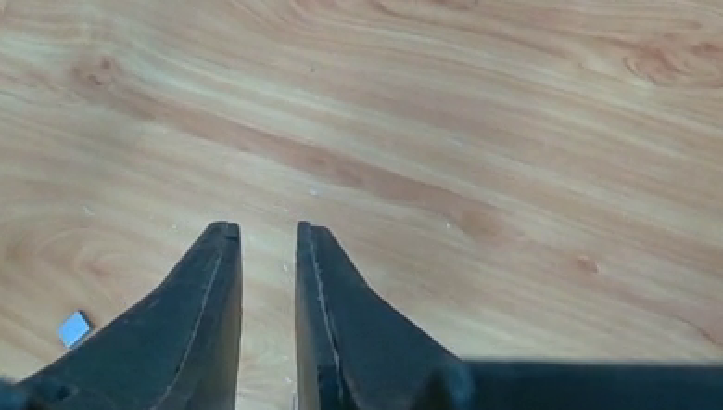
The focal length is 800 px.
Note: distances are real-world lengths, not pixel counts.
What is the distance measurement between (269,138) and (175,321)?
0.32m

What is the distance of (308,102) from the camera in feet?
1.35

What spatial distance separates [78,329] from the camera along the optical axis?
1.339 ft

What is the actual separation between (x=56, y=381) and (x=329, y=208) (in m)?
0.33

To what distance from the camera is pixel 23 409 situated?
37mm

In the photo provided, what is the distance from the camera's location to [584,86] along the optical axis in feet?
1.27

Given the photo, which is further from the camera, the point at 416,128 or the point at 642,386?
the point at 416,128

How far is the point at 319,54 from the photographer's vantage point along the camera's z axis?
41.6 cm

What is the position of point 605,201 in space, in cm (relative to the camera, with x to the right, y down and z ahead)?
(10.9, -0.2, 37.7)

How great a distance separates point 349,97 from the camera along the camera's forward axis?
40.8 centimetres

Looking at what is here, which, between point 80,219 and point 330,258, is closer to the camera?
point 330,258

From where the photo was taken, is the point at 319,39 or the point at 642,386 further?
the point at 319,39

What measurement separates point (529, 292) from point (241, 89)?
177mm

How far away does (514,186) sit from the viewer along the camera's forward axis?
1.265 ft

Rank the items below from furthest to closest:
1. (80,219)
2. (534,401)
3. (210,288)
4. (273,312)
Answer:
(80,219) → (273,312) → (210,288) → (534,401)

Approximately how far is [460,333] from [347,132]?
4.40 inches

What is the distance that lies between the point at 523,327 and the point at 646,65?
13.4 centimetres

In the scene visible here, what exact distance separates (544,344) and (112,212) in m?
0.23

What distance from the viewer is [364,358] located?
8.6 cm

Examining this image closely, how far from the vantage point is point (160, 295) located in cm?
10.5

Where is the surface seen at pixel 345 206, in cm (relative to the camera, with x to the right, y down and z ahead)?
(-0.9, 0.0, 39.8)

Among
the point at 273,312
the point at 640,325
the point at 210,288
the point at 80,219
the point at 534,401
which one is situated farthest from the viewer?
the point at 80,219

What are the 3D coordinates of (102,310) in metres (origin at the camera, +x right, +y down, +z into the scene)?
(-0.137, 0.056, 0.412)
